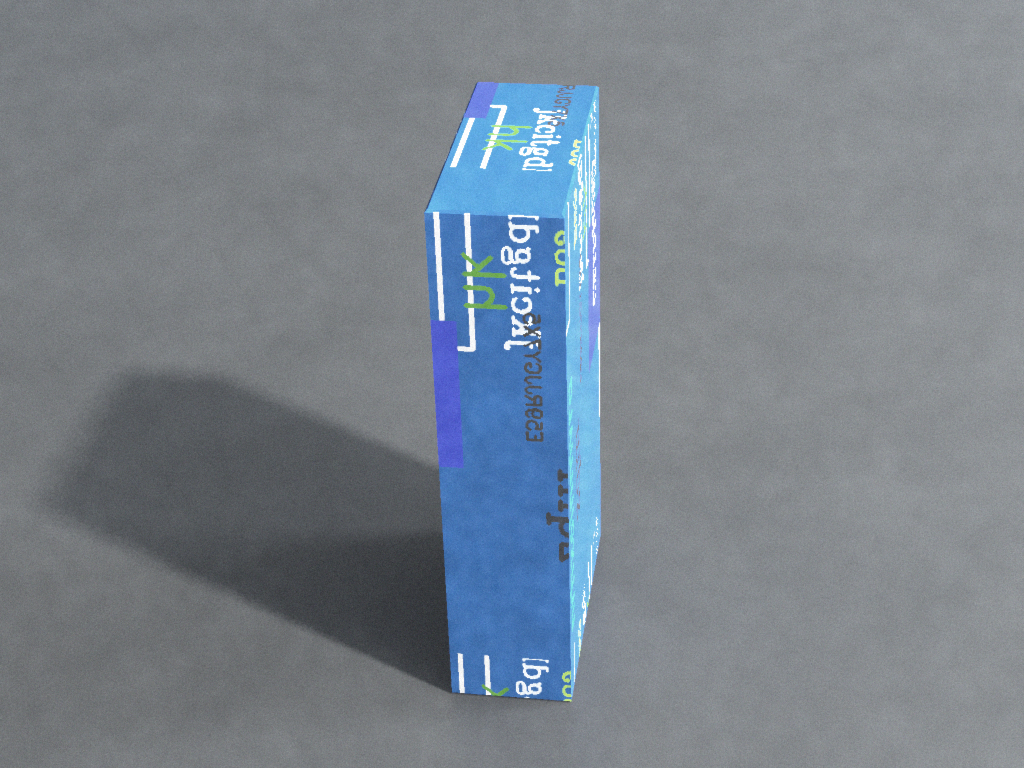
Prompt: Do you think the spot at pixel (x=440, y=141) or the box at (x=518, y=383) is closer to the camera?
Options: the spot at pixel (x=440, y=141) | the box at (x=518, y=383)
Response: the box at (x=518, y=383)

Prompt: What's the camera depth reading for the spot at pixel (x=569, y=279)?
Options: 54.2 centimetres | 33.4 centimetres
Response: 54.2 centimetres

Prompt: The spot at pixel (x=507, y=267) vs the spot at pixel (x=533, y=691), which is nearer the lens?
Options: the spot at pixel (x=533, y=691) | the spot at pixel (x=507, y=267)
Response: the spot at pixel (x=507, y=267)

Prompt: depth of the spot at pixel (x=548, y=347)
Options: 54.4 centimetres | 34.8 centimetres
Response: 54.4 centimetres

